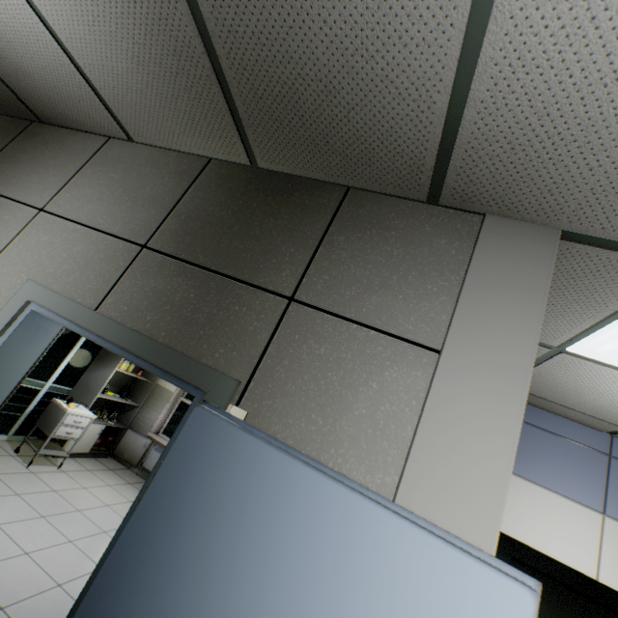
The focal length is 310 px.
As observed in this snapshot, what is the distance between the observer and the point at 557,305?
1.68 meters

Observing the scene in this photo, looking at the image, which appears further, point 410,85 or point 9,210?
point 9,210

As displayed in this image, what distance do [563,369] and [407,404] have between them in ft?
6.04

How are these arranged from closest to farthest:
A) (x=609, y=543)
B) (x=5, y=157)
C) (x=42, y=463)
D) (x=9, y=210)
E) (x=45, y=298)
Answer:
(x=45, y=298), (x=9, y=210), (x=5, y=157), (x=609, y=543), (x=42, y=463)

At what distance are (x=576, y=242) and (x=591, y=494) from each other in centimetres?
270

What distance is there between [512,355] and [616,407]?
2146 millimetres

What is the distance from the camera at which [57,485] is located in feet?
14.2

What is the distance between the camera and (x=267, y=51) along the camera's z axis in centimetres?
117

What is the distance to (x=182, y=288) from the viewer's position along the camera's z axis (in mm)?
1515

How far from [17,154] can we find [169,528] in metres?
2.90

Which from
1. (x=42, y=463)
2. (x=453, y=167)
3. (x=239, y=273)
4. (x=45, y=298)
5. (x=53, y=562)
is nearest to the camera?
(x=453, y=167)

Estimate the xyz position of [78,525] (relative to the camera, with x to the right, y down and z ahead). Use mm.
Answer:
(-2775, 2612, 3723)

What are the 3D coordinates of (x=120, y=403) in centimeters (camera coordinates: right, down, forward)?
(-400, 199, 654)

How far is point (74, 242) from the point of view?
1791 mm

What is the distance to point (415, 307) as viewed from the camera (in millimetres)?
1270

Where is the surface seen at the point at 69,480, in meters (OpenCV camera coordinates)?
(-3.58, 2.55, 4.61)

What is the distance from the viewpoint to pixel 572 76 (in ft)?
2.84

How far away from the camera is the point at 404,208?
1502 mm

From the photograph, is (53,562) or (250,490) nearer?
(250,490)

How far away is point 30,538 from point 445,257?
468 centimetres

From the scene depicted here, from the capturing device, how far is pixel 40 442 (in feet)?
15.6

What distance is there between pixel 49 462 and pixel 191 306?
545 centimetres

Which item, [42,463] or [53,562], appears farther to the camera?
[42,463]
